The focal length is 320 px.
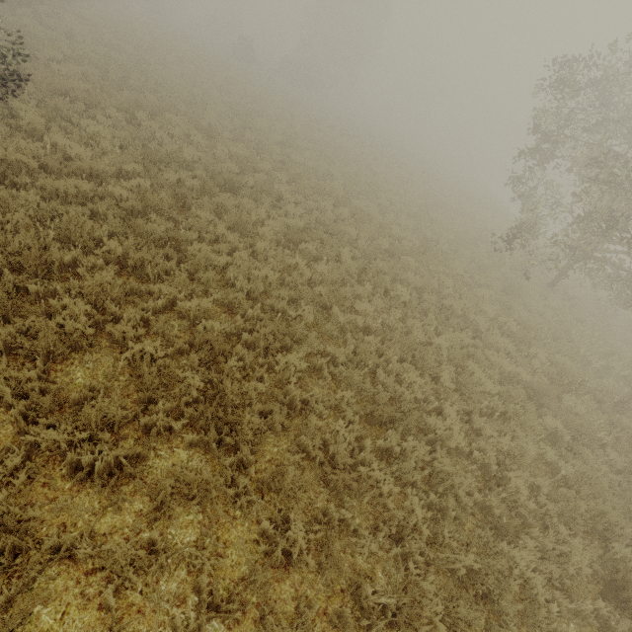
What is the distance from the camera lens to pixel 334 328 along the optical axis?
23.2 feet

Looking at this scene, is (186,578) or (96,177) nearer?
(186,578)

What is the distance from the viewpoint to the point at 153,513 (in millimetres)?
3682

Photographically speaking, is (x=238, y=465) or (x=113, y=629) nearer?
(x=113, y=629)

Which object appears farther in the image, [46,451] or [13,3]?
[13,3]

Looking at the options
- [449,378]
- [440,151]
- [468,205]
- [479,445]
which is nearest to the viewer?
[479,445]

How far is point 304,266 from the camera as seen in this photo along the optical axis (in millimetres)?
8797

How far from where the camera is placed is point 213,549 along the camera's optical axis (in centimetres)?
365

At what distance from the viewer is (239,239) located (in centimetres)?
838

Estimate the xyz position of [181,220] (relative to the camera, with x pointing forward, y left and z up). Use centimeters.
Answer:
(820, 350, 247)

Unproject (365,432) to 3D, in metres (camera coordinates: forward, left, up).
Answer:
(5.31, -0.84, -1.95)

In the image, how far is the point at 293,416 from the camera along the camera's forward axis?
5375 mm

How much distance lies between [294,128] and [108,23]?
1564 centimetres

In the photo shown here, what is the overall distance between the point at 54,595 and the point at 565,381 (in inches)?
450

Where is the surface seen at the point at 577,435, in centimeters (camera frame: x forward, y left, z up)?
(759, -627, -288)

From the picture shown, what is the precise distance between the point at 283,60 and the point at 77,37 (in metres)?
33.6

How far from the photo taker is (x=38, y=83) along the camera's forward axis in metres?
10.3

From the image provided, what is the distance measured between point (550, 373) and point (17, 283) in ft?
42.5

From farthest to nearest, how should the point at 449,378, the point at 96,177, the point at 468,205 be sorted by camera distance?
the point at 468,205
the point at 96,177
the point at 449,378

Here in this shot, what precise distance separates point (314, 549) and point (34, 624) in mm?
2783

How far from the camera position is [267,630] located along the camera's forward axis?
319cm

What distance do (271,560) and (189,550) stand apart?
37.9 inches
